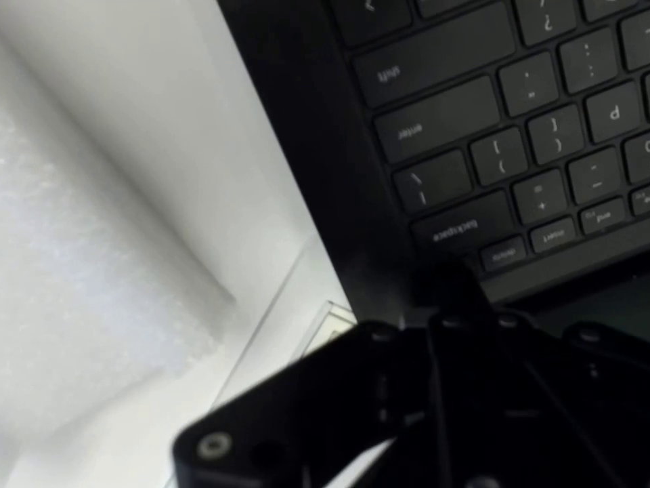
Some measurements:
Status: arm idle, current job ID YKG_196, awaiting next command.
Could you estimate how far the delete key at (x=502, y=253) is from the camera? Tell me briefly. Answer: About 16.6cm.
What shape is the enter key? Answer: A rectangle with rounded corners
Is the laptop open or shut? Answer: The laptop is open, with its keyboard exposed.
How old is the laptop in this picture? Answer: The photo doesn't show how old the laptop is, so I can't tell.
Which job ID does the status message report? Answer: The status message reports job ID YKG_196.
